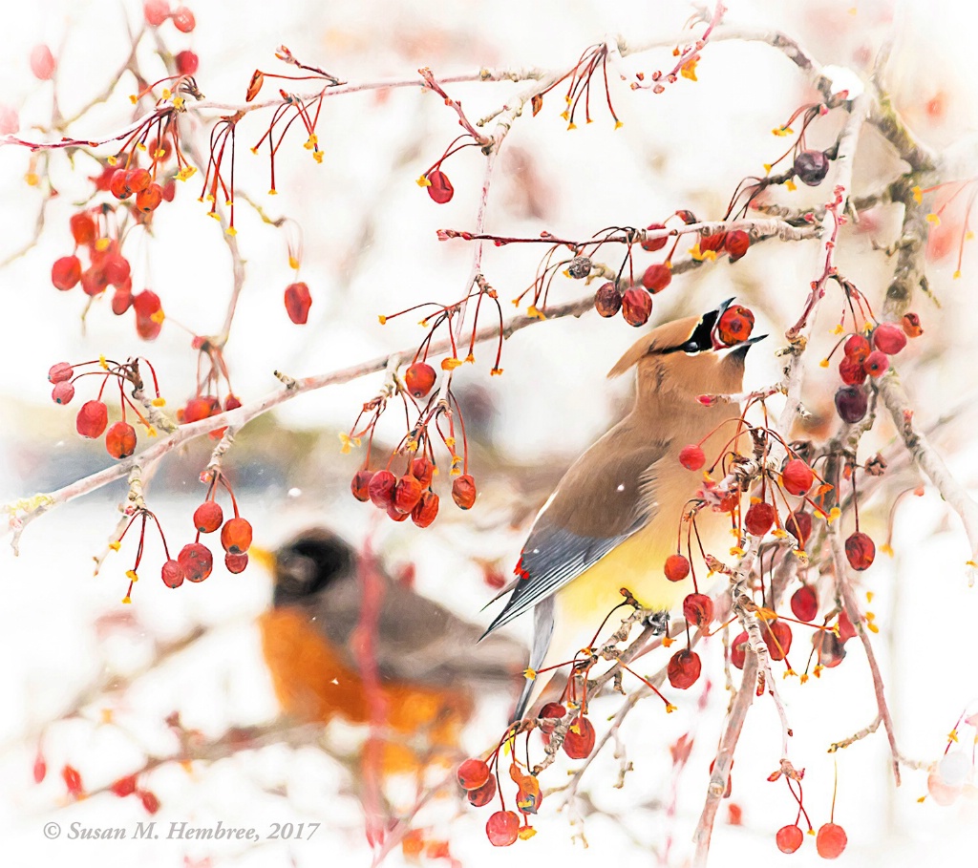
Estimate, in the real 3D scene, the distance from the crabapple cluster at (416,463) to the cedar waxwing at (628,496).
Around 79 mm.
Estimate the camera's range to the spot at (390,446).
Around 389 mm.
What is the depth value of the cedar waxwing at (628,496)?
Around 392 mm.
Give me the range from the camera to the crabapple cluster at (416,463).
Around 360 mm.
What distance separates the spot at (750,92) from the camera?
Around 387 mm.
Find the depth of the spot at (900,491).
Around 407 mm.
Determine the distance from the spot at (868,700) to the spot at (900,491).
Around 77 mm.
